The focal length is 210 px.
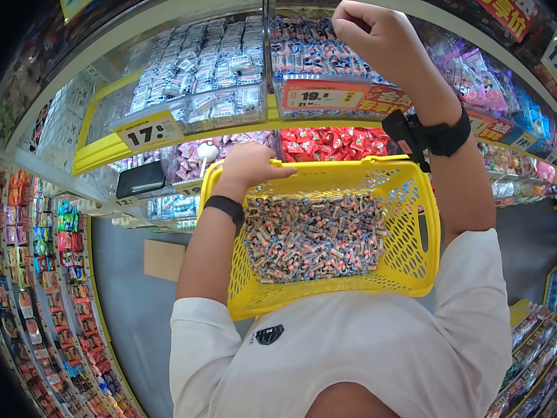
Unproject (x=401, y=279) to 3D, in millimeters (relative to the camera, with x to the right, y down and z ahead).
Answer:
(305, 175, 449)

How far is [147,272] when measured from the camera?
52.77 inches

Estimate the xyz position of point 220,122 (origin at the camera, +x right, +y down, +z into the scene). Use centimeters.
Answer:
(-8.5, -12.5, 28.4)

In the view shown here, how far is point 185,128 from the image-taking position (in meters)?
0.284

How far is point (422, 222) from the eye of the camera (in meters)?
0.412

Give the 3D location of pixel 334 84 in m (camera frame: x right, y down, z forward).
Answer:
(0.059, -0.140, 0.204)

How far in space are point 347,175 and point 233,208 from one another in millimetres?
253

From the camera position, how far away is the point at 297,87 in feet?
0.688

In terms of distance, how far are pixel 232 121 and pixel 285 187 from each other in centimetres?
23.4

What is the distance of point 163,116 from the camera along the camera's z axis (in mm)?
221

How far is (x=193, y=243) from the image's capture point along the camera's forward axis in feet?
0.975

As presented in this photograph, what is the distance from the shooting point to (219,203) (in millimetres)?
336

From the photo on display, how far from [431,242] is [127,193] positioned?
2.758 feet

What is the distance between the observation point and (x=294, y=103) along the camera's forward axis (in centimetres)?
24.5

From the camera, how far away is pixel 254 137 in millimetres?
454
